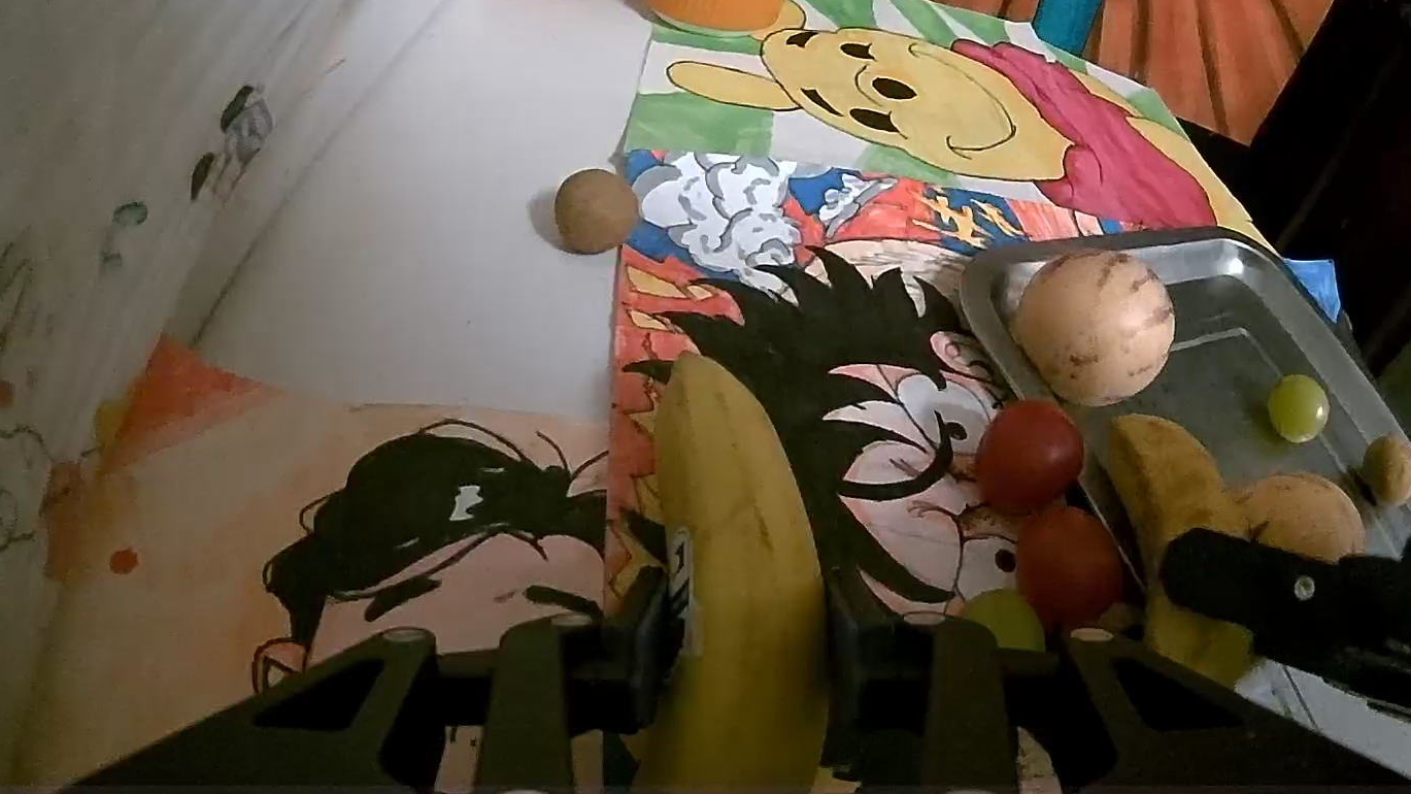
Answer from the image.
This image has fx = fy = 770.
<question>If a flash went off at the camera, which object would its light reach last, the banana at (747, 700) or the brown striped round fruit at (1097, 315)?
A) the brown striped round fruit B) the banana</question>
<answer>A</answer>
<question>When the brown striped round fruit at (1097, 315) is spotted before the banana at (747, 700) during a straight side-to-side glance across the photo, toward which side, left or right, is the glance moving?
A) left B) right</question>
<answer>A</answer>
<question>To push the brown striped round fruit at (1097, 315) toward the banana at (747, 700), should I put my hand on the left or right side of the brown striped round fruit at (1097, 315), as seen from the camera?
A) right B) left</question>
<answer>A</answer>
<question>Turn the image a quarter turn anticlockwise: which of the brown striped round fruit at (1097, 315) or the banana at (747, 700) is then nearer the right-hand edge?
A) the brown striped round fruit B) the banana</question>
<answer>B</answer>
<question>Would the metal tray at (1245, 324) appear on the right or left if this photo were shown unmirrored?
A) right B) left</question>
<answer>A</answer>
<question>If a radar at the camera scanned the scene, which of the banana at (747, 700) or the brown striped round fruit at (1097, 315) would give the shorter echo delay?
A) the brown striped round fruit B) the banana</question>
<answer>B</answer>
